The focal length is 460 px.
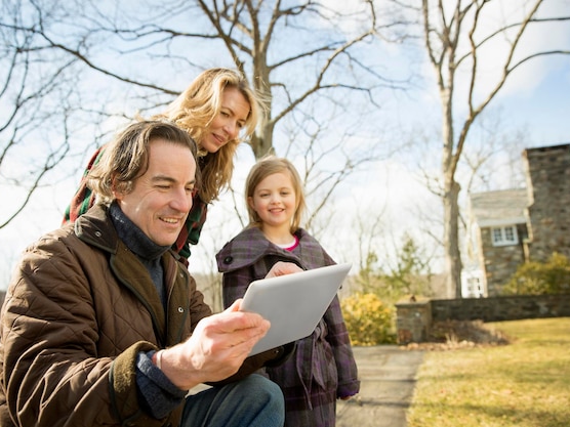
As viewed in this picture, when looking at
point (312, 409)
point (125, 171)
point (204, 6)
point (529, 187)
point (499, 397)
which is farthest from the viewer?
point (529, 187)

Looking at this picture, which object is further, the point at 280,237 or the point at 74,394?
the point at 280,237

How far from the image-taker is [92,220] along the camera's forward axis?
1.41 m

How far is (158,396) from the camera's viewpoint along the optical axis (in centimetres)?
100

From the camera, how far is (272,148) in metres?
6.50

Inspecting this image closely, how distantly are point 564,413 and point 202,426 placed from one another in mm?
3054

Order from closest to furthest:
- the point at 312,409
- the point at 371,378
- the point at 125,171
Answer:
the point at 125,171 → the point at 312,409 → the point at 371,378

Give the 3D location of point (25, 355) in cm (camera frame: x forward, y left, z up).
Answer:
(105, 59, -32)

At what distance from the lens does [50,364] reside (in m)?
1.04

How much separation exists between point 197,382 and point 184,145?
0.83 metres

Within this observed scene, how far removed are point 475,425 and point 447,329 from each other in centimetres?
715

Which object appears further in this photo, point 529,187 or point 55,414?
point 529,187

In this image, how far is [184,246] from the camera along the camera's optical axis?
2395 mm

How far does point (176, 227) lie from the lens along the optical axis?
153 centimetres

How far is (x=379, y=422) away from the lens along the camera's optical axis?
3.44 metres

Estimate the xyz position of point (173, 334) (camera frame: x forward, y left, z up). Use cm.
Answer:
(142, 34, -37)

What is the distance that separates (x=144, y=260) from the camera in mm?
1518

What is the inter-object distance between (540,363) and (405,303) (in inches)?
132

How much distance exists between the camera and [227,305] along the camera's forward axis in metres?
2.44

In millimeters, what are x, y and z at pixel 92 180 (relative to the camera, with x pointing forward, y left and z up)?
(1563, 651, 111)

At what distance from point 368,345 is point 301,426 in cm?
719

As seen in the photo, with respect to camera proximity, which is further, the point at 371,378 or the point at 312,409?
the point at 371,378

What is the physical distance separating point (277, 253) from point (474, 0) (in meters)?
12.3
